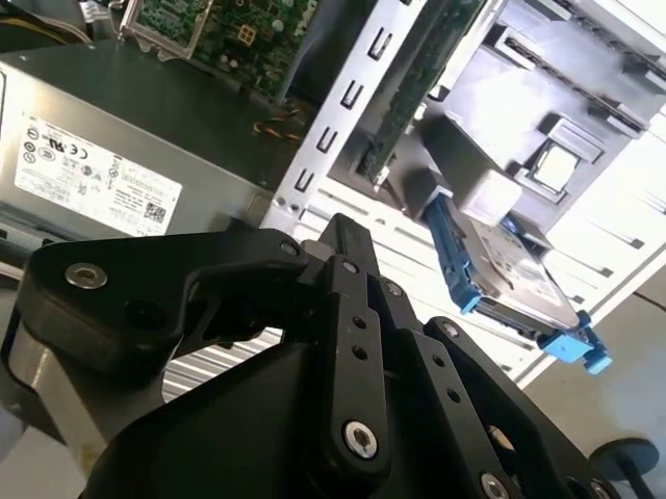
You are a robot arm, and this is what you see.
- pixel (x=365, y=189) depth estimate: 378 mm
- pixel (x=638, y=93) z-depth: 324 mm
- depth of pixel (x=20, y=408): 73 mm
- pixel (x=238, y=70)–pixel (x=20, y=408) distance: 292 mm
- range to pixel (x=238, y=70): 313 mm
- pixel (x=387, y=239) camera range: 407 mm
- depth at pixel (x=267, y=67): 311 mm
